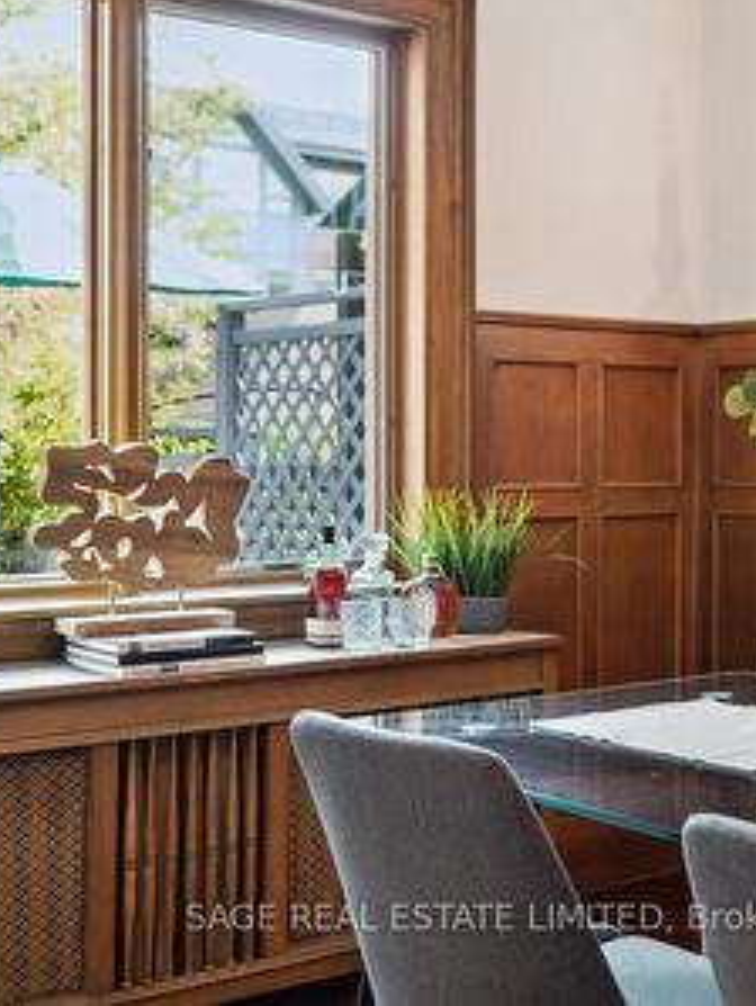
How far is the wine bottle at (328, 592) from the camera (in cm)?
344.9
